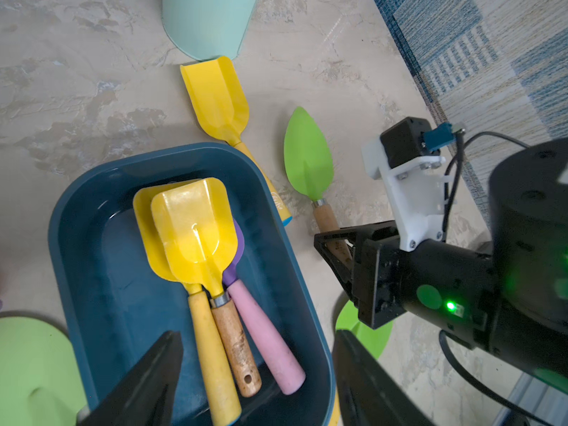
The spot at (208,125) is more remote from the camera than the storage box at (106,258) by 6.8 centimetres.
In this image, the depth of the spot at (310,412) is roughly 20.5 centimetres.
Along the camera's viewing axis, the spot at (272,139) is 30.7 centimetres out.
distance from the spot at (410,174) to the storage box at (106,258) is roughly 25.9 centimetres
As far as I can tell, the spot at (12,219) is 17.3 centimetres from the camera.
Seen from the camera, of the spot at (410,174) and the spot at (198,29) the further one is the spot at (198,29).
